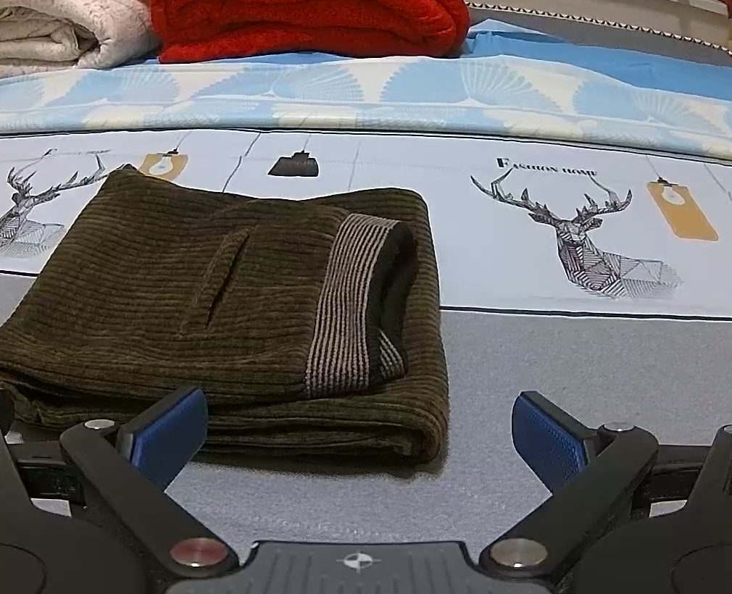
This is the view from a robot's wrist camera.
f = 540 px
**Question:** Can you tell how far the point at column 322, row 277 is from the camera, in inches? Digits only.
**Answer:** 14.3

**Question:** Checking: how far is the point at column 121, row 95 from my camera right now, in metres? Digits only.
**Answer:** 0.816

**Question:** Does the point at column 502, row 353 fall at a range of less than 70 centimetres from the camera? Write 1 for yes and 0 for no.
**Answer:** 1

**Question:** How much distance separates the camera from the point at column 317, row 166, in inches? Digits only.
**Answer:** 24.2

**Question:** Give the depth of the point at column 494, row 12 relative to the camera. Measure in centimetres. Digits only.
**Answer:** 119.9

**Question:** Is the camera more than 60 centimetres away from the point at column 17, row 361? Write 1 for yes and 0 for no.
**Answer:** 0

